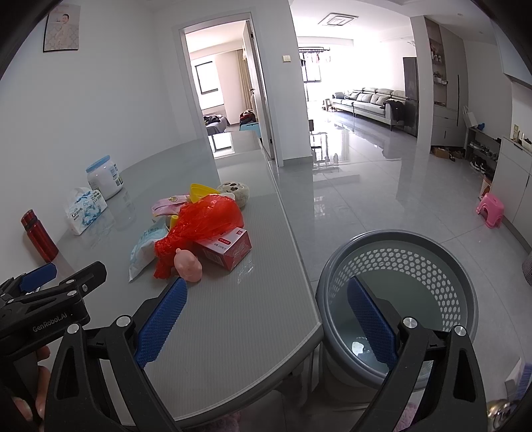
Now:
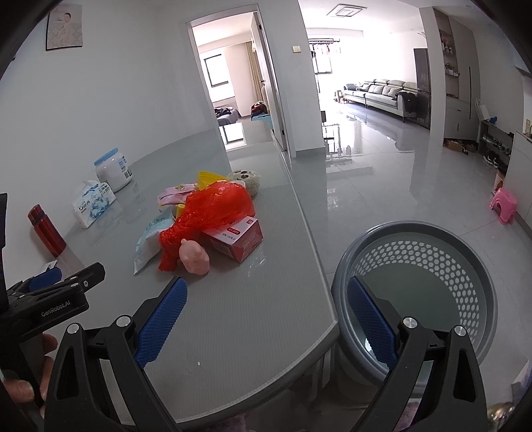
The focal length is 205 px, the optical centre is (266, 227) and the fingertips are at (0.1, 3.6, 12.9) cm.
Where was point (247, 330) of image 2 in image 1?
[239, 332]
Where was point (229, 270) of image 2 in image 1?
[220, 278]
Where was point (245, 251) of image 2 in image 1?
[235, 259]
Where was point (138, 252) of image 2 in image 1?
[133, 260]
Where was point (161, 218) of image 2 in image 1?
[155, 228]
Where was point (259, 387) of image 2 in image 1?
[252, 383]
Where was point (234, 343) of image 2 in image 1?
[228, 344]
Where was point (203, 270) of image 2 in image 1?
[196, 277]
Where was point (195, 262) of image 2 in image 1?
[189, 270]
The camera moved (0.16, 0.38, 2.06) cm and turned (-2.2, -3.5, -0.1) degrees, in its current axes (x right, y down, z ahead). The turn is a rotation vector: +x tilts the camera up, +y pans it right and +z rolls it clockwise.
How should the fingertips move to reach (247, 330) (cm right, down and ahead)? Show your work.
In image 1: (239, 332)
Lens distortion: too large to triangulate
Depth by eye: about 18.8 cm
Right of the camera: about -2.0 cm
Down from the camera: about 10.4 cm
Offset = (right, down, depth) - fingertips = (-2.0, 10.4, 18.8) - (0.1, 3.6, 12.9) = (-2.1, 6.8, 5.9) cm
Is that point where the fingertips would close? no
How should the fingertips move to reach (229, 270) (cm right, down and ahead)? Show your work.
In image 1: (220, 278)
Lens distortion: small
Without the rotation = (220, 278) rotated by (2.2, 3.5, 0.1) degrees = (233, 269)
Shift in x = 233 - 229 = 4 px, too small to triangulate
Depth by eye: about 25.6 cm
Right of the camera: about -4.8 cm
Down from the camera: about 5.6 cm
Offset = (right, down, depth) - fingertips = (-4.8, 5.6, 25.6) - (0.1, 3.6, 12.9) = (-4.9, 2.0, 12.7) cm
Is that point where the fingertips would close? no
